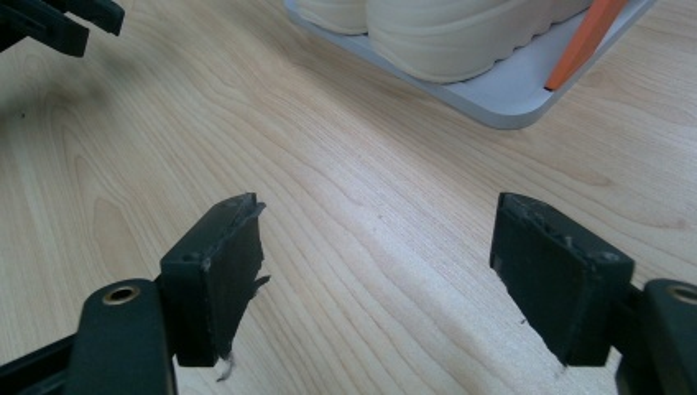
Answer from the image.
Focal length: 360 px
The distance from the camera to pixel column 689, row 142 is 17.9 centimetres.
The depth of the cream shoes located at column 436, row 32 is 18.6 centimetres.
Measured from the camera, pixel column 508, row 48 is 20.6 centimetres away.
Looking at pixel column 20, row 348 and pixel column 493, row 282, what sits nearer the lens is pixel column 493, row 282.
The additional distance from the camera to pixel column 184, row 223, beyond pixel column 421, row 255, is 4.5 centimetres.
